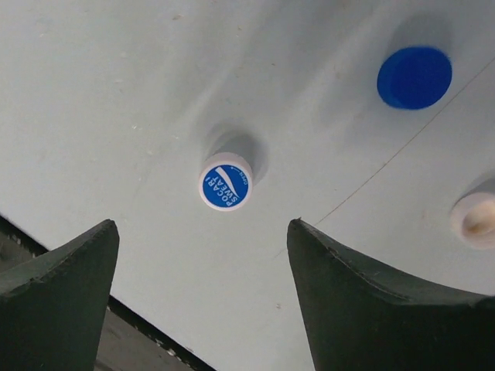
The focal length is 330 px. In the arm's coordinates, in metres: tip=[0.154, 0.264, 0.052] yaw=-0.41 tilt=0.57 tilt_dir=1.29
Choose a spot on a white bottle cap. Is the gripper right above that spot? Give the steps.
White bottle cap: at (226, 175)
Going straight down, the gripper lands at: (207, 200)
Gap right in the image ~ 0.010 m
Gap up in the image ~ 0.014 m
Image right, in the arm's axes = (cos(yaw), sin(yaw)) = (cos(-0.41), sin(-0.41)) = (0.917, -0.399)
Image up, in the arm's axes = (-sin(yaw), cos(yaw)) = (0.399, 0.917)
Move = gap right * image right + gap up * image up = 0.010 * (0.917, -0.399) + 0.014 * (0.399, 0.917) = (0.015, 0.009) m
Goal = tip + move = (0.154, 0.264) + (0.015, 0.009) = (0.169, 0.273) m
Length of the move = sqrt(0.015**2 + 0.009**2) = 0.017 m
Lined up (within 0.02 m)? 0.017 < 0.02, so yes
